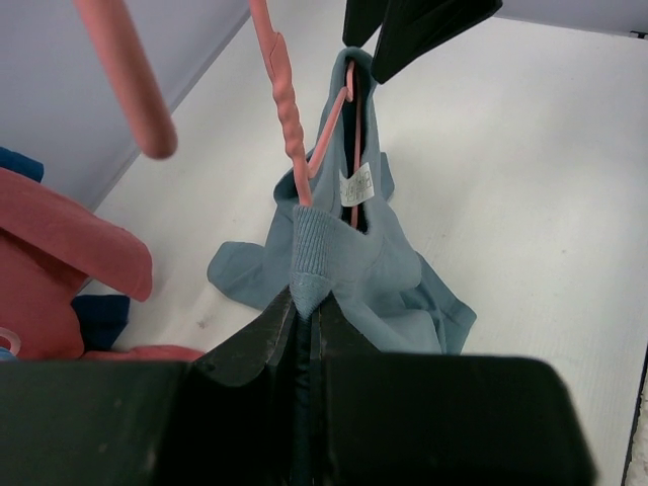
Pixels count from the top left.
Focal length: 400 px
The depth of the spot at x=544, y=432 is 3 centimetres.
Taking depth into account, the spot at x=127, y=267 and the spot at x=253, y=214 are 18 centimetres apart.
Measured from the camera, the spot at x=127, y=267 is 40 centimetres away.
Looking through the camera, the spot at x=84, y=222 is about 36 centimetres away.
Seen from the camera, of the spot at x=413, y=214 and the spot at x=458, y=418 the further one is the spot at x=413, y=214.
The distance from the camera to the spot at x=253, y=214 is 53 centimetres.
